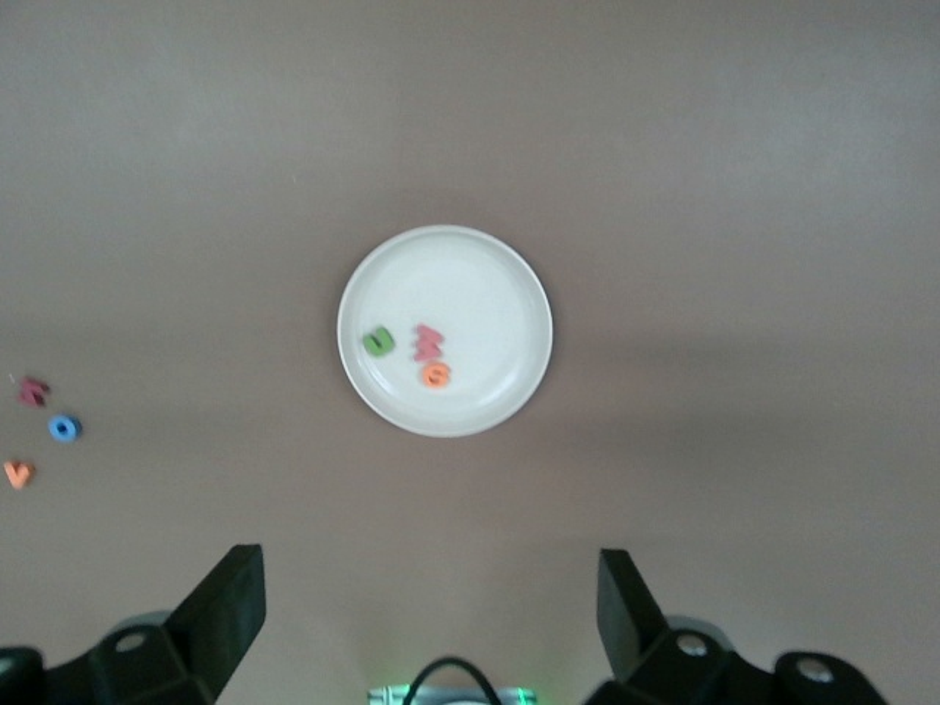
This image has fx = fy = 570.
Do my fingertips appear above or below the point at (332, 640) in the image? The fingertips appear above the point at (332, 640) in the image.
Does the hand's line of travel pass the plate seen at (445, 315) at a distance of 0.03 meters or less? No.
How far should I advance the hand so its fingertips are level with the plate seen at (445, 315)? 386 millimeters more.
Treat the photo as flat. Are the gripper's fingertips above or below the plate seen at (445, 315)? The gripper's fingertips appear below the plate seen at (445, 315) in the photo.
